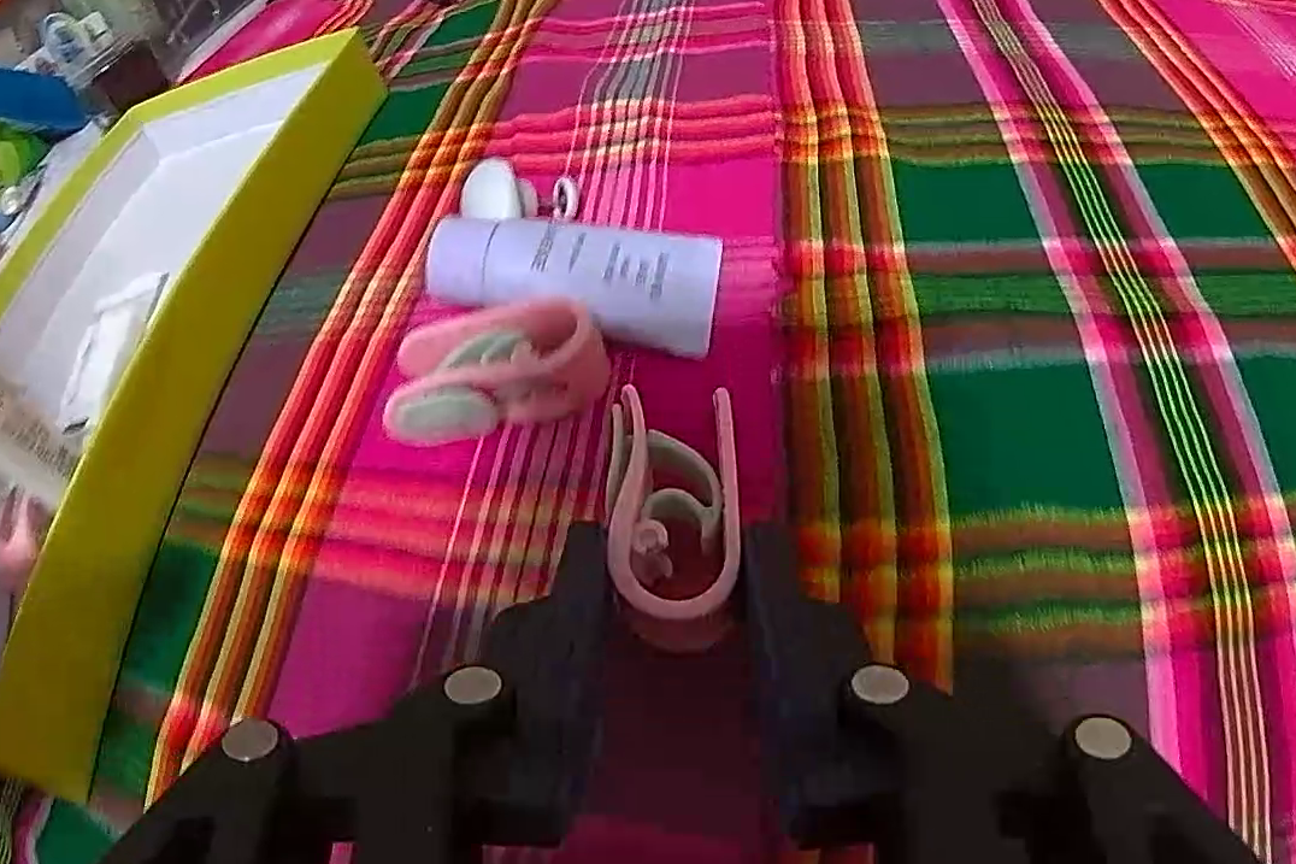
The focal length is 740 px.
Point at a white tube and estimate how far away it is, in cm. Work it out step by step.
Pixel: (582, 276)
Opposite edges: (425, 262), (715, 300)
Size in pixels = sqrt((715 - 425)^2 + (300 - 262)^2) = 292 px
Real size ≈ 6.9 cm
Distance from the camera = focal length * real size / size in pixels = 740 * 6.9 / 292 = 17.5 cm
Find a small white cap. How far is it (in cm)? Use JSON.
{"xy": [492, 194], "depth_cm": 18.3}
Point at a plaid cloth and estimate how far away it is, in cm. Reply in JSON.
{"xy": [1106, 288], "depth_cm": 15.5}
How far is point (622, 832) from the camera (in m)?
0.10
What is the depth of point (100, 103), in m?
0.38
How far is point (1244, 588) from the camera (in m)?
0.10
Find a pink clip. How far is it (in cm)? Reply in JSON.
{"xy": [672, 517], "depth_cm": 12.7}
